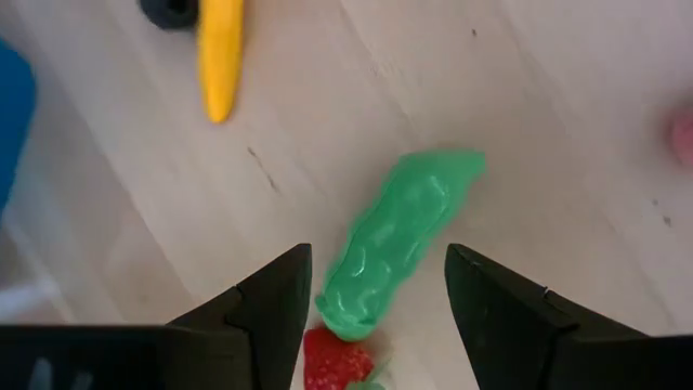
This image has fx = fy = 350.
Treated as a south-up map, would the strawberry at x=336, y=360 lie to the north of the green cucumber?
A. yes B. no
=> A
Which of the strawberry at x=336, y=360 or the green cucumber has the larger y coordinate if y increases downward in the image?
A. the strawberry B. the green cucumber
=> A
